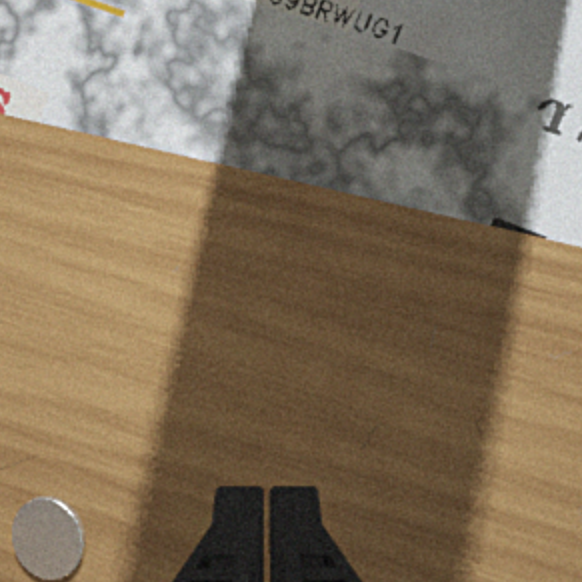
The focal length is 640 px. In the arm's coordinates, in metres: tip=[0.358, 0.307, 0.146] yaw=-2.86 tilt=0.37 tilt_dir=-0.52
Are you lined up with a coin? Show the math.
Coin: at (49, 537)
Where the gripper would land: (332, 398)
Offset right in the image ≈ -0.077 m
Offset up in the image ≈ -0.041 m
Image right, in the arm's axes = (cos(yaw), sin(yaw)) = (cos(-2.86), sin(-2.86)) = (-0.961, -0.278)
Image up, in the arm's axes = (-sin(yaw), cos(yaw)) = (0.278, -0.961)
Move = offset right × image right + offset up × image up = -0.077 × (-0.961, -0.278) + (-0.041) × (0.278, -0.961) = (0.063, 0.061) m
Goal = tip + move = (0.358, 0.307) + (0.063, 0.061) = (0.421, 0.368) m
Distance to move = √(0.063² + 0.061²) = 0.088 m
Lined up (within 0.02 m)? 0.088 ≥ 0.02, so no
